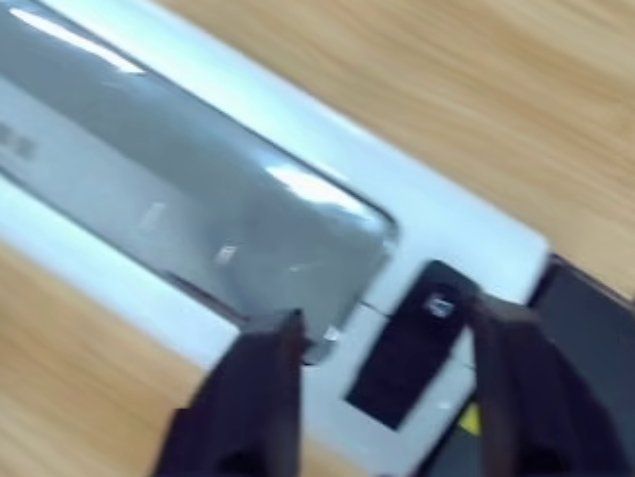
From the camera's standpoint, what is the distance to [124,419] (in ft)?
1.307

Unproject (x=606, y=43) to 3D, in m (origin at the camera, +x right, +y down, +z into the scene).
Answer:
(0.188, -0.126, 0.386)

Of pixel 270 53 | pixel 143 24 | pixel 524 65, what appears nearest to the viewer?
pixel 143 24

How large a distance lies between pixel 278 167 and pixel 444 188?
52 millimetres

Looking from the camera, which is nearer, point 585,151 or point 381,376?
point 381,376

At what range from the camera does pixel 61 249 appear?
7.55 inches

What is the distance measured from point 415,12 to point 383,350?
314 millimetres

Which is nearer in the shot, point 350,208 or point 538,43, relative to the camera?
point 350,208

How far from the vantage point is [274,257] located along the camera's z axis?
16.9 centimetres

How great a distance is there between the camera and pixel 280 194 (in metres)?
0.172

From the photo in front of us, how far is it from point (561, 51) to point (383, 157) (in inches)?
10.40

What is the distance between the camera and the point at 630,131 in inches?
14.66

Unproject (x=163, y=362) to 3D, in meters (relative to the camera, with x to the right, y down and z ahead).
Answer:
(-0.105, 0.085, 0.401)

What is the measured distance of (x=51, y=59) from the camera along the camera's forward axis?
18.8cm

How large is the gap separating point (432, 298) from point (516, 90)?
0.906ft

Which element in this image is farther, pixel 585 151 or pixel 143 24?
pixel 585 151

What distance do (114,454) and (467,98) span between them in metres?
0.338

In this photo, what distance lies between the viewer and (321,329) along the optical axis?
0.540 feet

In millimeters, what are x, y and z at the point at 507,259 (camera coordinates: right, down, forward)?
(55, 6, 167)

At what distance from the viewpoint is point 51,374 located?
413mm

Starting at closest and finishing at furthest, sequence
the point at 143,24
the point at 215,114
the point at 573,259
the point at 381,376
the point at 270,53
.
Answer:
the point at 381,376, the point at 215,114, the point at 143,24, the point at 573,259, the point at 270,53

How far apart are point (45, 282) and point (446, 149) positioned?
0.947 ft

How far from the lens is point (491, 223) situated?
0.177m
